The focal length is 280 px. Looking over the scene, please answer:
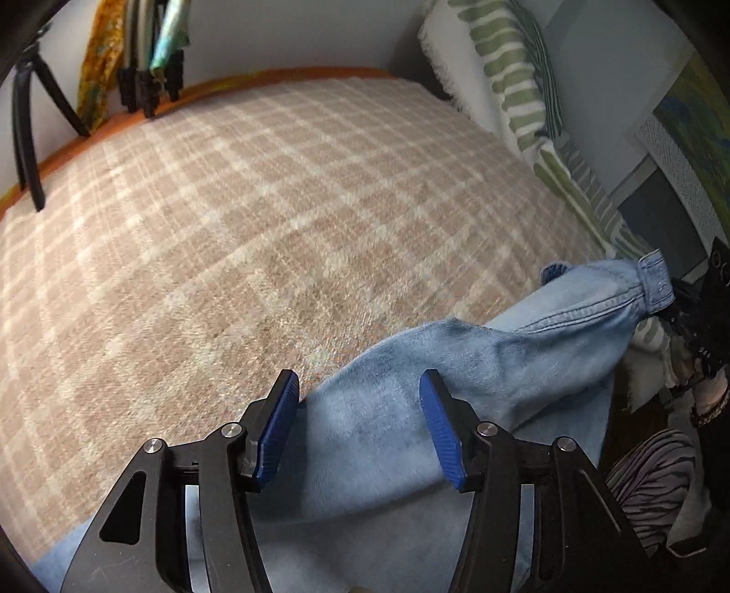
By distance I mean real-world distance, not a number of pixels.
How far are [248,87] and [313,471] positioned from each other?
0.399 metres

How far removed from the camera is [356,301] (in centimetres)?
15.8

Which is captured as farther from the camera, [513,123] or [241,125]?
[513,123]

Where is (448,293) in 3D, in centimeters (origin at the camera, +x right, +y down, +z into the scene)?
(6.0, -0.6, 18.1)

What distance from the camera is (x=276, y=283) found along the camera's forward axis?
14.9cm

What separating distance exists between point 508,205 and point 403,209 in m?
0.156

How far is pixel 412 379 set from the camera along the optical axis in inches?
4.75

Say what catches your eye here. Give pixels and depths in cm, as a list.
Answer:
- beige checked blanket [274,228]: 16.5 cm

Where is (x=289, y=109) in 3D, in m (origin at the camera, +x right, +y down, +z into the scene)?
(-0.076, -0.209, 0.245)

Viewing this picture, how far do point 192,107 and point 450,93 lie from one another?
17.93 inches

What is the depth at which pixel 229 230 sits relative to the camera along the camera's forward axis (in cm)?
15.5

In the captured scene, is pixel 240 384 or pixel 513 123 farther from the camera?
pixel 513 123

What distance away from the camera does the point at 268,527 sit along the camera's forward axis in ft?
0.288

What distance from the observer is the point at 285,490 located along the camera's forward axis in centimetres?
9.7

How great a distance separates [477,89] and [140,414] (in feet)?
2.074

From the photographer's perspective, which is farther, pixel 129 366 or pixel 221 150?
pixel 221 150

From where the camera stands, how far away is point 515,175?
33.3 cm

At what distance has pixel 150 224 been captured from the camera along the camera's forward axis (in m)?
0.140
